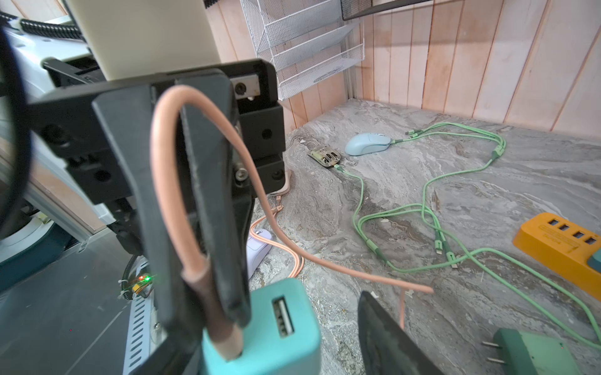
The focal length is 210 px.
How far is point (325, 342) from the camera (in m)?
0.268
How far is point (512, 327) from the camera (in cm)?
22.9
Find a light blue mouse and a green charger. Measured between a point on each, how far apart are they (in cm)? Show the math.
Light blue mouse: at (364, 143), depth ≈ 52.6 cm
Green charger: at (533, 354), depth ≈ 19.3 cm
Gap in the image plane ≈ 24.4 cm
Depth gap = 52.6 − 19.3 = 33.3 cm
Straight-line distance = √(gap in the image plane² + depth gap²) = √(24.4² + 33.3²) = 41.3 cm
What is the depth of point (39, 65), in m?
0.198
